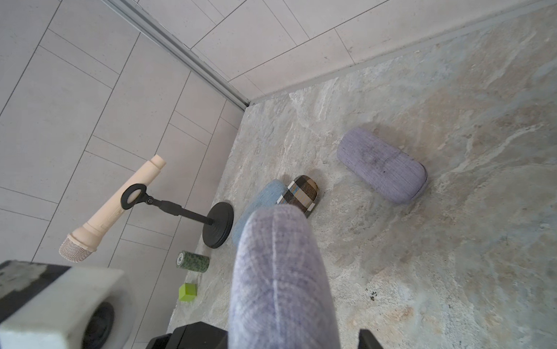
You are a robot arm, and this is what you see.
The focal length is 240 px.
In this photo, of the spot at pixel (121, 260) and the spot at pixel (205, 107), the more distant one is the spot at pixel (205, 107).
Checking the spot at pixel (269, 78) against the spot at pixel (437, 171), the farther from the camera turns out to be the spot at pixel (269, 78).
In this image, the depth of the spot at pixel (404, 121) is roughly 39.0 centimetres.
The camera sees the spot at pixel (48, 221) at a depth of 56.7 centimetres.
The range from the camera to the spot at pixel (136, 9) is 64.8 centimetres.
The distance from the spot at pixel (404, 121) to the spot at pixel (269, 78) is 38.8 centimetres.
